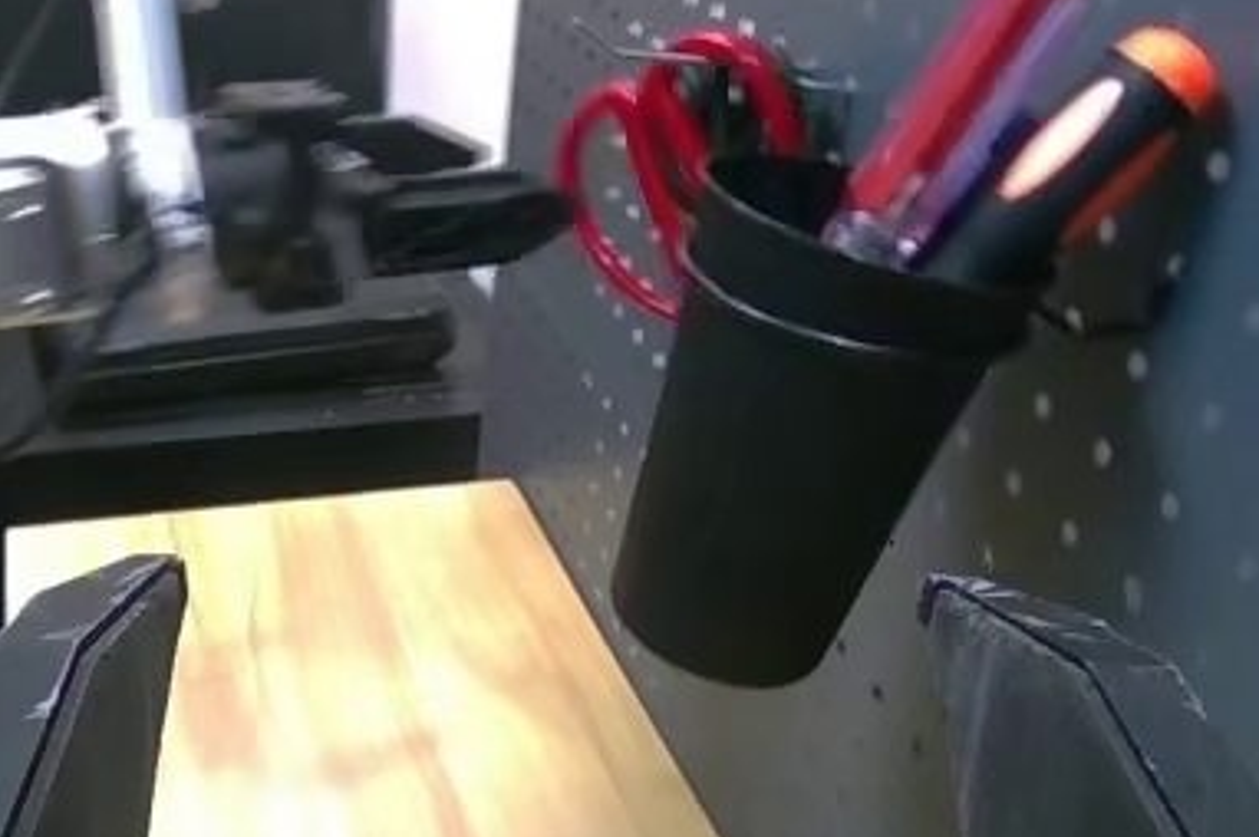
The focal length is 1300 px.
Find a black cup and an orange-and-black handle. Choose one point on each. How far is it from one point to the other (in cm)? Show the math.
Black cup: pixel (822, 374), depth ~ 27.8 cm
Orange-and-black handle: pixel (1151, 87), depth ~ 26.5 cm
Gap in the image plane ~ 8.8 cm
Depth gap = 27.8 - 26.5 = 1.3 cm
Total distance = sqrt(gap in the image plane**2 + depth gap**2) = sqrt(8.8**2 + 1.3**2) = 8.9 cm
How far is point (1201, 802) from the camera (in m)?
0.086
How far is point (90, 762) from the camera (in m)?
0.096
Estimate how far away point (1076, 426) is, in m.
0.329
